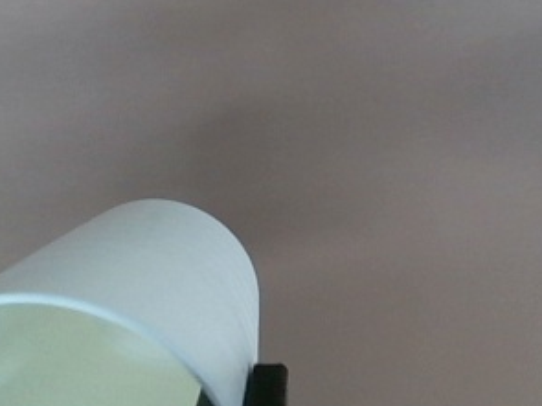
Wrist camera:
Prompt: Find the depth of the surface at (443, 313).
Response: Roughly 38.0 cm.

Prompt: which one is more distant the surface at (67, 296) or the surface at (397, 15)
Response: Looks like the surface at (397, 15).

Prompt: At what distance from the camera does the surface at (441, 116) appear?
Response: Somewhere near 34.1 cm.

Prompt: Who's farther from the camera here, the surface at (535, 239) or the surface at (125, 302)?
Response: I'd go with the surface at (535, 239).

Prompt: Where along the depth axis is the surface at (162, 50), counting from the camera?
Response: 34.9 cm from the camera.

Prompt: Estimate the true distance between the surface at (441, 116) and the surface at (535, 239).
Response: roughly 8.0 cm

Prompt: What is the Euclidean distance between the surface at (125, 302) and the surface at (397, 15)?
Response: My estimate is 23.6 cm.

